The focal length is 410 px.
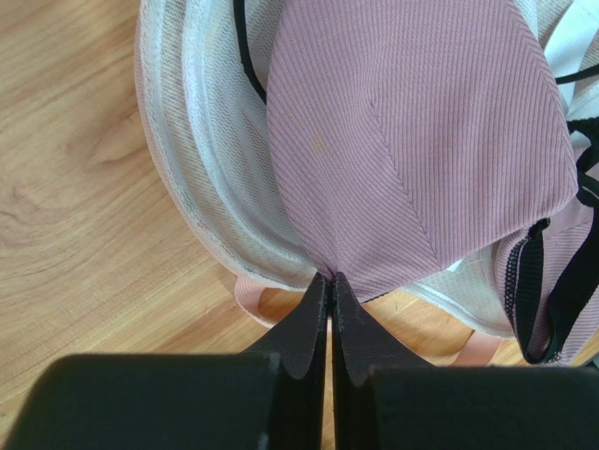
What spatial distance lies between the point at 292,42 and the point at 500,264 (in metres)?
0.14

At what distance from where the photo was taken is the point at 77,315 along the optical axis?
179 millimetres

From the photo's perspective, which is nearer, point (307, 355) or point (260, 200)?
point (307, 355)

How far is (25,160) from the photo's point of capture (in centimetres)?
14.8

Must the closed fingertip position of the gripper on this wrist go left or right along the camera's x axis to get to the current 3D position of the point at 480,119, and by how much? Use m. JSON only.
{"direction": "right", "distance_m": 0.055}

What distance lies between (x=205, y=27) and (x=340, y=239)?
85 mm

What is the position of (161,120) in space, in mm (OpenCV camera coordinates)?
(-45, -34, 138)

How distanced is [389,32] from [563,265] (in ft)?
0.49

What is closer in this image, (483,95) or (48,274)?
(483,95)

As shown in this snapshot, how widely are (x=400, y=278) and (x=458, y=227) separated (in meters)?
0.03

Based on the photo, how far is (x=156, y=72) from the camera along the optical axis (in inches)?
5.25

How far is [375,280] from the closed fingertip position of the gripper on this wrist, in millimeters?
17

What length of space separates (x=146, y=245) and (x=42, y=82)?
0.225 feet

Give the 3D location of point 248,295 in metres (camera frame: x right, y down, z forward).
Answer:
(-0.024, 0.033, 0.195)

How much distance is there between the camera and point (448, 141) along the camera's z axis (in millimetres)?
146

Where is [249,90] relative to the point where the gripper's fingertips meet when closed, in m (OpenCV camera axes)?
(-0.030, -0.070, 0.003)

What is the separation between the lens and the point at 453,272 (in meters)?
0.22

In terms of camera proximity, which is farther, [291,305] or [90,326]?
[291,305]

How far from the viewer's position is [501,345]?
0.29 meters

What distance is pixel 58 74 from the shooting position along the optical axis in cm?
14.0

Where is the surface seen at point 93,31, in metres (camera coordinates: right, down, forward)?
(-0.067, -0.063, 0.138)

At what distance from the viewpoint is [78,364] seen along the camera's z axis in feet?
0.11

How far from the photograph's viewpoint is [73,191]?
0.516 feet

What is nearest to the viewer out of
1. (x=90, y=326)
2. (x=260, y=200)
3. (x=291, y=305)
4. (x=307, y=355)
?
(x=307, y=355)

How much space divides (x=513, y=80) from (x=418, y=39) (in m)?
0.04

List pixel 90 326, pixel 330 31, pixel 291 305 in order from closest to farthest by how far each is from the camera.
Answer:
pixel 330 31
pixel 90 326
pixel 291 305

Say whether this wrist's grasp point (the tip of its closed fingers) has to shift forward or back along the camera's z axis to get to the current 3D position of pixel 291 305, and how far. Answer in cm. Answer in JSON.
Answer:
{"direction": "forward", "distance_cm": 5.9}
